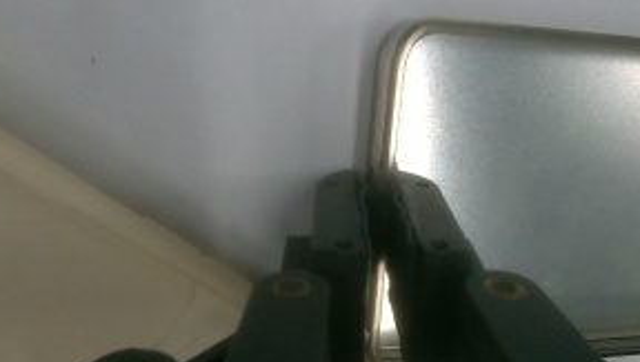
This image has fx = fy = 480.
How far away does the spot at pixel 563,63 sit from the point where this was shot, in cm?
About 11.4 centimeters from the camera.
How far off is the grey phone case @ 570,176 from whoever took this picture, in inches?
Estimated at 4.9 inches.
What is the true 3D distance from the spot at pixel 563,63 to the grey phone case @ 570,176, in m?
Close to 0.029 meters.
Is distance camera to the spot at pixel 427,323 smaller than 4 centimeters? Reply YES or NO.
NO
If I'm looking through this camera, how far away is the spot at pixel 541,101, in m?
Roughly 0.116 meters from the viewpoint.
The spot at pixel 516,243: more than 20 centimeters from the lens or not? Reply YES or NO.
NO
